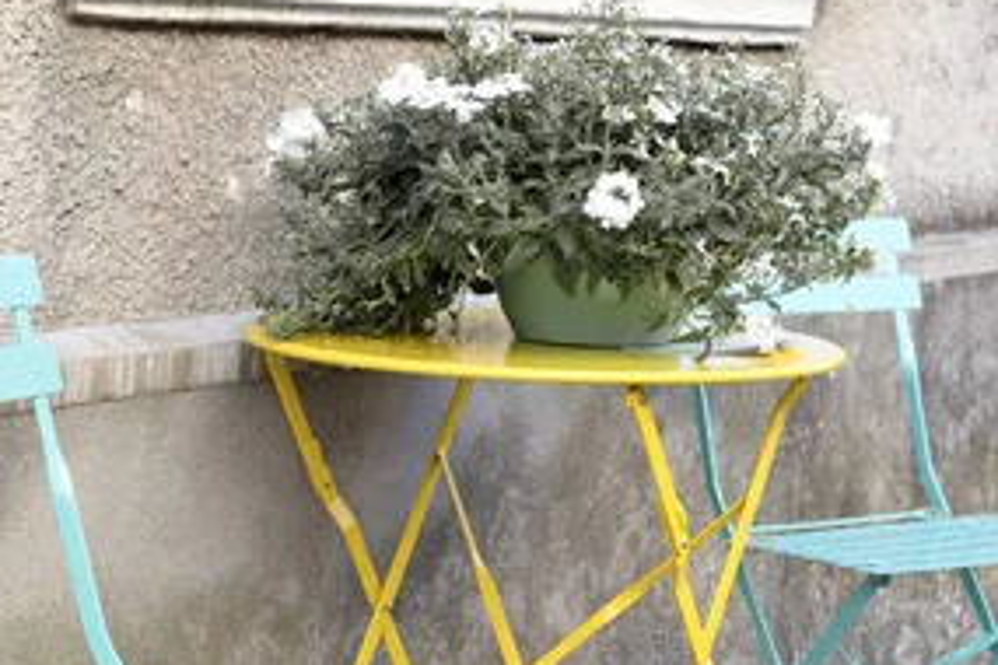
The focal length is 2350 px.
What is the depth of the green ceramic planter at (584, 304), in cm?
277.3
